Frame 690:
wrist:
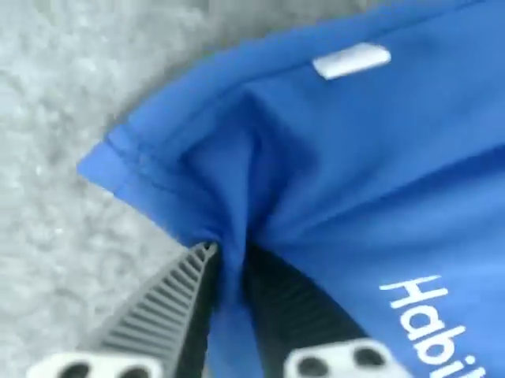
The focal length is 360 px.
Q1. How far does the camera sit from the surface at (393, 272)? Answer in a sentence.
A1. The camera is 13.7 centimetres from the surface at (393, 272).

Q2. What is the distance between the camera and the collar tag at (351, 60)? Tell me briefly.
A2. 11.6 centimetres from the camera.

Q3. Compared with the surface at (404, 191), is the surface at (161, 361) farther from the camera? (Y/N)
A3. N

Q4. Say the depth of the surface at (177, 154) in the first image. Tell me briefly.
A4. 12.2 centimetres, roughly.

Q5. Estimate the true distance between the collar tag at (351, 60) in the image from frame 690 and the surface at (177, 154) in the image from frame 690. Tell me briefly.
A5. 6.5 centimetres or so.

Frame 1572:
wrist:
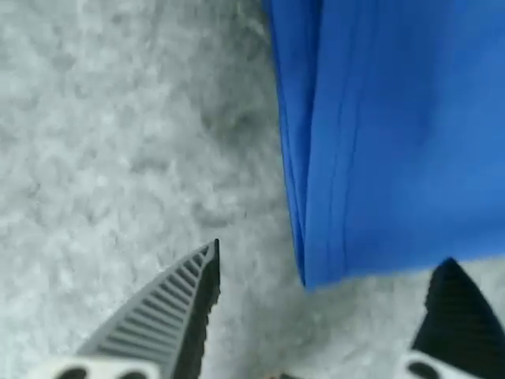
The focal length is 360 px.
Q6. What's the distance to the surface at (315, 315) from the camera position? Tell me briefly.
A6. 20.0 centimetres from the camera.

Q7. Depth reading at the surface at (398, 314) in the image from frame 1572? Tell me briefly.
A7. About 20.4 centimetres from the camera.

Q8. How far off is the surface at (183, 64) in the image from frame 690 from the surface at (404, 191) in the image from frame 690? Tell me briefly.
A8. approx 9.1 centimetres

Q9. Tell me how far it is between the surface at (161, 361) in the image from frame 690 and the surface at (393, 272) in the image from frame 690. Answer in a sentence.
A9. The distance is about 9.6 centimetres.

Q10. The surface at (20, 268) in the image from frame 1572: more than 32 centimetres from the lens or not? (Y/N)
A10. N

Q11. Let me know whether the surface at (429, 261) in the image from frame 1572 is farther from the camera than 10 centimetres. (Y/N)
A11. Y

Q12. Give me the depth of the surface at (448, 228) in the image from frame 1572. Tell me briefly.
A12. About 16.2 centimetres from the camera.

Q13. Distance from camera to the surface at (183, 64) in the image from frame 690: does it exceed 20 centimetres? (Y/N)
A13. N

